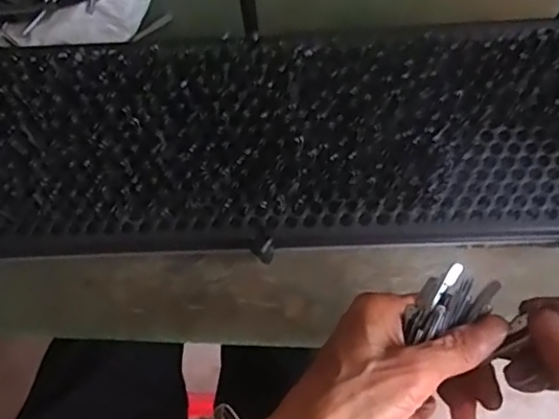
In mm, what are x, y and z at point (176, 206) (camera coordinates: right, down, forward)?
(-68, -2, 387)

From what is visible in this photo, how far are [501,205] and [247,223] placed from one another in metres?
0.163

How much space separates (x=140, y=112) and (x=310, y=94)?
0.111 m

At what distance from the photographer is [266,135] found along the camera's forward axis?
377 millimetres

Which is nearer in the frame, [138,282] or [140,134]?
[140,134]

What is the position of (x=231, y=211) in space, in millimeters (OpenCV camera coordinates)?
(-32, 2, 390)

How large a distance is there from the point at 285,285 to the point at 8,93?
234 mm

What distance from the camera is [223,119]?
38.1 cm

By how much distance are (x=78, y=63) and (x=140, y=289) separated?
168 mm

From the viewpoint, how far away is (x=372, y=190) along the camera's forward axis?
0.376m

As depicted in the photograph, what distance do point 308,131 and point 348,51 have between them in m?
0.061

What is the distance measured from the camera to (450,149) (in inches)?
14.70

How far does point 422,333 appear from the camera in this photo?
30.5cm

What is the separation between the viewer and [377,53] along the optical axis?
386 millimetres

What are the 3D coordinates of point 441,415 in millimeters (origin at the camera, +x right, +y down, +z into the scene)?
(269, 342, 971)

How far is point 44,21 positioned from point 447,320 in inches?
15.02

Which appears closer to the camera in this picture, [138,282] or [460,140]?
[460,140]

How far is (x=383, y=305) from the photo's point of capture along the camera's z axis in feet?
1.013

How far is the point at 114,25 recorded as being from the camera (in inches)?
18.80

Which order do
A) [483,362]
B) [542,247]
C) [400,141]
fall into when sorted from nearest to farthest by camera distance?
[483,362], [400,141], [542,247]

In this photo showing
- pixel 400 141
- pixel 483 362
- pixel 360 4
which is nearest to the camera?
pixel 483 362

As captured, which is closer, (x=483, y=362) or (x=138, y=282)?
(x=483, y=362)

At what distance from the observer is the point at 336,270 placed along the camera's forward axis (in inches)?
17.48
